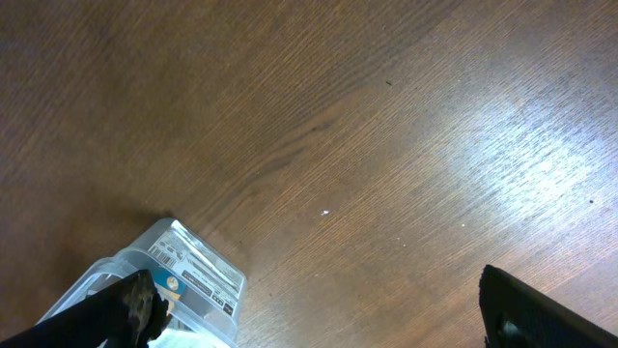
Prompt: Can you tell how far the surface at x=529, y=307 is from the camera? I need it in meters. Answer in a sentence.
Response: The surface at x=529, y=307 is at a depth of 0.070 m.

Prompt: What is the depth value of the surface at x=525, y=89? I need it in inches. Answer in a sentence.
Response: From where the picture was taken, the surface at x=525, y=89 is about 10.3 in away.

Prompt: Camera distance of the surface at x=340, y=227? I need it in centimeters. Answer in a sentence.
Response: Looking through the camera, the surface at x=340, y=227 is about 30.9 cm away.

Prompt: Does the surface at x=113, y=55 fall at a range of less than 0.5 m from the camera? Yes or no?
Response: Yes

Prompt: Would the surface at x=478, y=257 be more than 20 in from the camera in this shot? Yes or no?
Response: No

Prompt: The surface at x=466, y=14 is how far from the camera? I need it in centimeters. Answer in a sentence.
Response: The surface at x=466, y=14 is at a depth of 24.6 cm.

